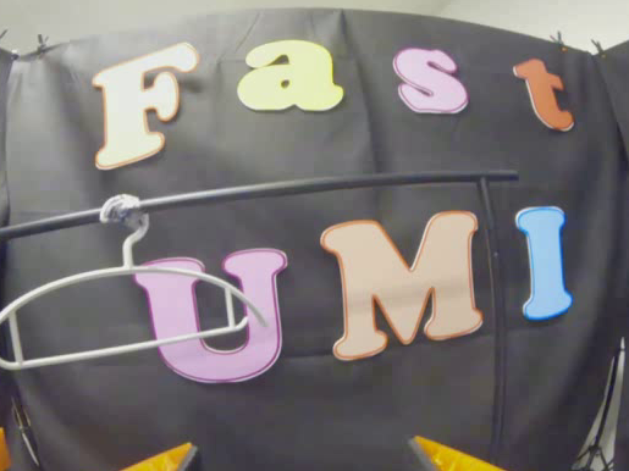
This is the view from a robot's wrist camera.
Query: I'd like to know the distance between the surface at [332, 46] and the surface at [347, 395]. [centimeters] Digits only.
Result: 91.9
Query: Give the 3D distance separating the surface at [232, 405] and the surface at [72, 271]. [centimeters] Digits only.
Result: 45.9
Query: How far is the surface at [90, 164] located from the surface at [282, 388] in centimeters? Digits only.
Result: 68.5
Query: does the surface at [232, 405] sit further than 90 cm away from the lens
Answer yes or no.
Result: no
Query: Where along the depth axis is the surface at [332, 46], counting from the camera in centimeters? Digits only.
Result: 87.1
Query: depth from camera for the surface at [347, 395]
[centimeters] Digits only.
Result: 74.3
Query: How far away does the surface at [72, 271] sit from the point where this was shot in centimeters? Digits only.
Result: 69.0
